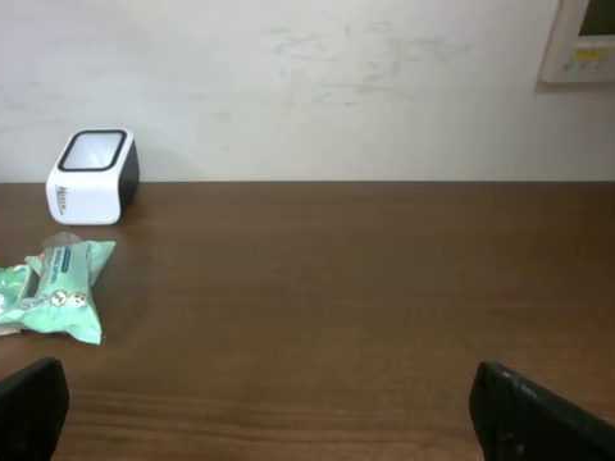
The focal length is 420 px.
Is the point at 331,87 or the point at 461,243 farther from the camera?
the point at 331,87

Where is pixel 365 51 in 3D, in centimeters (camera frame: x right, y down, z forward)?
(7.6, -23.8, 56.1)

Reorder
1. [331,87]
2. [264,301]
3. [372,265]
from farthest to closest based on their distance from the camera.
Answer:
[331,87] → [372,265] → [264,301]

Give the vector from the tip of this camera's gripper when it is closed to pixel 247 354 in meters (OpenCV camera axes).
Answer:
(-0.038, 0.064, 0.233)

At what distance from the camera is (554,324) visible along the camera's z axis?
37.7 centimetres

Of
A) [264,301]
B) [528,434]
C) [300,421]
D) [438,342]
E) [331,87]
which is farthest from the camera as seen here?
[331,87]

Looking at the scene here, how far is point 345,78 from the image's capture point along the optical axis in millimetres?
575

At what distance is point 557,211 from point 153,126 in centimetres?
56.7

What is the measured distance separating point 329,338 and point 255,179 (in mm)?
350

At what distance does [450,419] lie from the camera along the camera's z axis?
11.30 inches

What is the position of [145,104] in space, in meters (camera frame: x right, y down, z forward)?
(-0.232, -0.181, 0.572)

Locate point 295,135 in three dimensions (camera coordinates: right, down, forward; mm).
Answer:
(-19, -139, 608)

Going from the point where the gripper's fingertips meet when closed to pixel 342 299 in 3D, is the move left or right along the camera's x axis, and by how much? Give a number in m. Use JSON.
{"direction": "right", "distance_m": 0.041}

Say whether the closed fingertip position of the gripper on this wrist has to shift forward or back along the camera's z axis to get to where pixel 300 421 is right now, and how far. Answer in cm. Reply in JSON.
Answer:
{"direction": "forward", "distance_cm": 18.3}

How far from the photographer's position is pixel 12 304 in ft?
1.060

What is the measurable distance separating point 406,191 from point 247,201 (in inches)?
9.09

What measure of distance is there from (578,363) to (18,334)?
0.455 m

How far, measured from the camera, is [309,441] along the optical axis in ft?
0.873

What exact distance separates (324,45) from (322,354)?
40.8 cm

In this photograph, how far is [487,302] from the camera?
0.399 metres

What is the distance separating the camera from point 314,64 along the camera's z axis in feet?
1.849

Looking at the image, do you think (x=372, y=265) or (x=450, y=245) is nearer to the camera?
(x=372, y=265)

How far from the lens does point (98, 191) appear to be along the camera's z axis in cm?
47.8

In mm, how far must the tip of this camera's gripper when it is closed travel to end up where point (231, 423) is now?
206

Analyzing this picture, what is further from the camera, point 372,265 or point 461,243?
point 461,243

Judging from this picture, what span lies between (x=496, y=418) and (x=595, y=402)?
0.282 m

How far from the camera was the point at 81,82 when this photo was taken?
1.806ft
